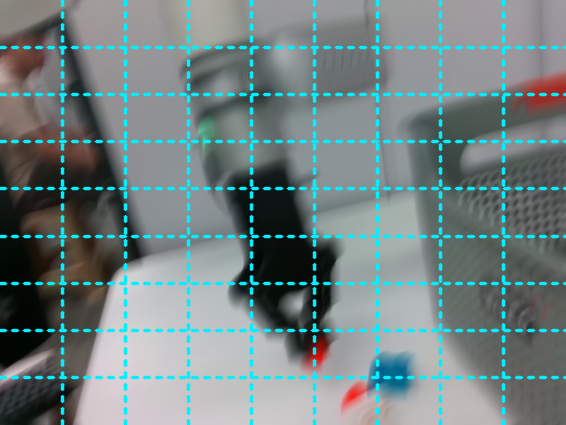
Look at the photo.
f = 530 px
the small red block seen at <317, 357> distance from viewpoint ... 43.4 centimetres.
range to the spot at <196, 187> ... 79.1 centimetres.
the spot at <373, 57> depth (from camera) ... 37.2 centimetres.
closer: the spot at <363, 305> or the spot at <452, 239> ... The spot at <452, 239>.
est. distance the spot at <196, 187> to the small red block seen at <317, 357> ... 42.1 centimetres.
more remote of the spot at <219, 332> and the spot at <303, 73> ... The spot at <219, 332>.
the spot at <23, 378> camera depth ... 87.4 centimetres.
